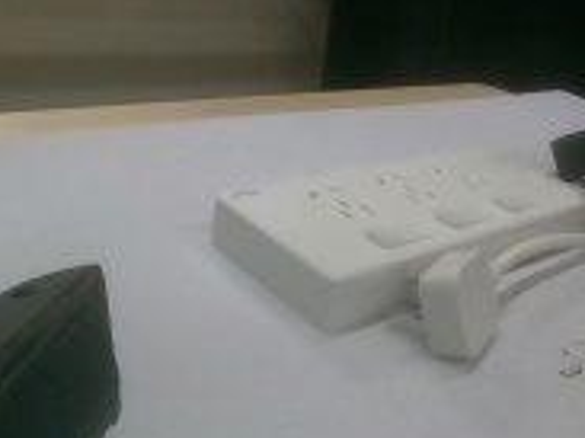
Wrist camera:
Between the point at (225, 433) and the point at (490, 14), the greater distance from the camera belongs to the point at (490, 14).
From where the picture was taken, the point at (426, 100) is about 66 cm away.
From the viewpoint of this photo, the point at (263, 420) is 22 cm away.
